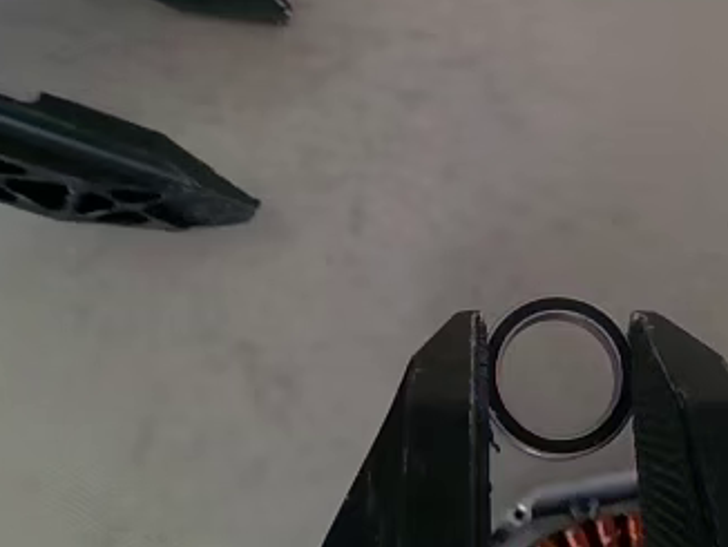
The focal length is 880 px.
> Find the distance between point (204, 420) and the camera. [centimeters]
19.9 centimeters.
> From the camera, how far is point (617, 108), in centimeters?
24.6 centimeters.
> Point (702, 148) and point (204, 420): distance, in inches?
6.0 inches.
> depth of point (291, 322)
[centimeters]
21.0 centimeters.
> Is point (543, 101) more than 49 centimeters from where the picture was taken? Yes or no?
No.
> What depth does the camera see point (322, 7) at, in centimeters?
25.6 centimeters.
